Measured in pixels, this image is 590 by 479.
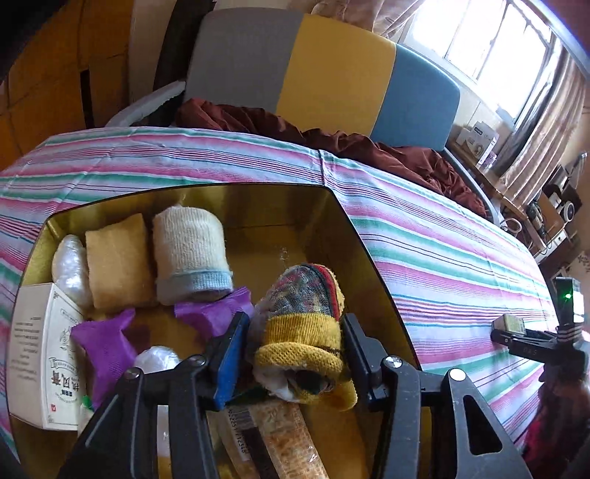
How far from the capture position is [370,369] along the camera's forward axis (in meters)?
0.071

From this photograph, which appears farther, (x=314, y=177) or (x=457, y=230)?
(x=457, y=230)

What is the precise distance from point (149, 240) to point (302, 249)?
135 mm

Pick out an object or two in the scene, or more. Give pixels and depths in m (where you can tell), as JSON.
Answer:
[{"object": "white carton", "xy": [40, 365]}, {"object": "cream sock roll", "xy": [190, 253], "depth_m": 0.139}, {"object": "gold tin", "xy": [259, 206], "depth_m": 0.194}, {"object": "tan roll", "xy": [119, 261], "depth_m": 0.131}]

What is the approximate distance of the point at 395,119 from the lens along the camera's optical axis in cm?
71.1

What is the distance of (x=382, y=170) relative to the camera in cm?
37.7

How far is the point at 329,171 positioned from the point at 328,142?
9.1 centimetres

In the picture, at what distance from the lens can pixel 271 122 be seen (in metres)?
0.392

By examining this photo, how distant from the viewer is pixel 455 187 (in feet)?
1.899

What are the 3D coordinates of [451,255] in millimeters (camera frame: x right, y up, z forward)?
(239, 4, 283)

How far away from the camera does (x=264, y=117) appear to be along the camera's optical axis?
39.7cm

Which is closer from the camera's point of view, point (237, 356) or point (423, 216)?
point (237, 356)

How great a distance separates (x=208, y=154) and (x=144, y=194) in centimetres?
15.7

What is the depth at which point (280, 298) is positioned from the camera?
104 millimetres

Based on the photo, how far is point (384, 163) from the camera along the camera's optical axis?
0.374 meters

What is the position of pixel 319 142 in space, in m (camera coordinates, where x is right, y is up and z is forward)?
(0.047, 0.208, 0.366)

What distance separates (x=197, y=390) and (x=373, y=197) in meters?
0.308

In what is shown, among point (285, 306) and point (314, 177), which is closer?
point (285, 306)
